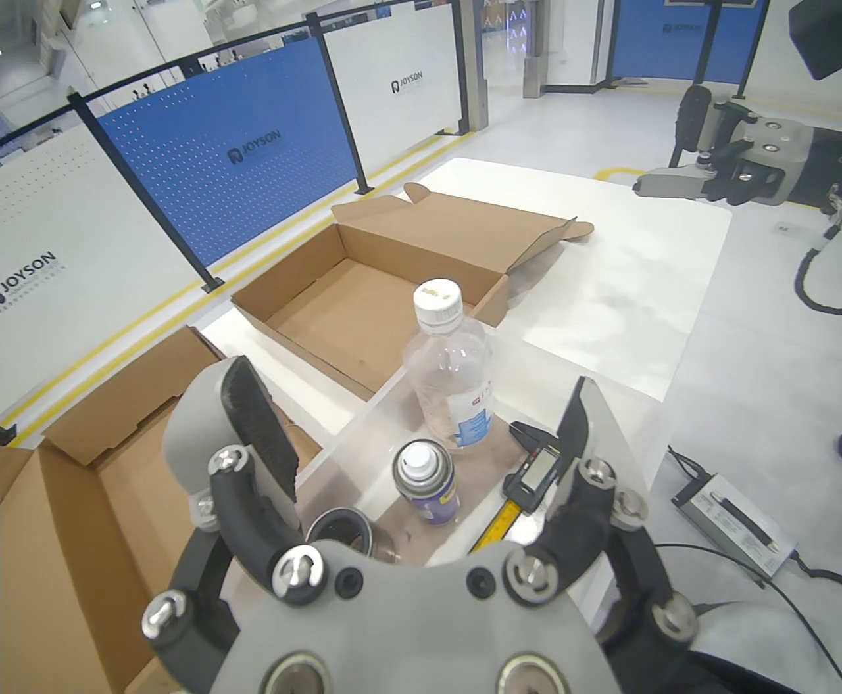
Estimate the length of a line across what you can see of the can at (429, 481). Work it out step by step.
Actual size ≈ 4.0 cm
Endpoints: (396, 487), (454, 477)
Size in the image = √((454 − 396)² + (487 − 477)²) = 59 px
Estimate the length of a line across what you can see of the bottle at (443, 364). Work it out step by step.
Actual size ≈ 6.2 cm
Endpoints: (409, 377), (488, 348)
Size in the image = √((488 − 409)² + (377 − 348)²) = 84 px
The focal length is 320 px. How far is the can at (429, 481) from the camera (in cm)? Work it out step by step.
Depth = focal length × actual size ÷ size in the image = 320 × 4.0 ÷ 59 = 21.7 cm
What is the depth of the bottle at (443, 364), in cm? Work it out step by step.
Depth = focal length × actual size ÷ size in the image = 320 × 6.2 ÷ 84 = 23.6 cm
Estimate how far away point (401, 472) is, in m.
0.217
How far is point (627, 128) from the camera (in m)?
2.556
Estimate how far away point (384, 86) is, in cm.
239.4
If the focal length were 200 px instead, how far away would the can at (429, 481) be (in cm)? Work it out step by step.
Depth = focal length × actual size ÷ size in the image = 200 × 4.0 ÷ 59 = 13.6 cm
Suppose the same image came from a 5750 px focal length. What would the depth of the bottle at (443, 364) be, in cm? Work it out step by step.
Depth = focal length × actual size ÷ size in the image = 5750 × 6.2 ÷ 84 = 424.4 cm
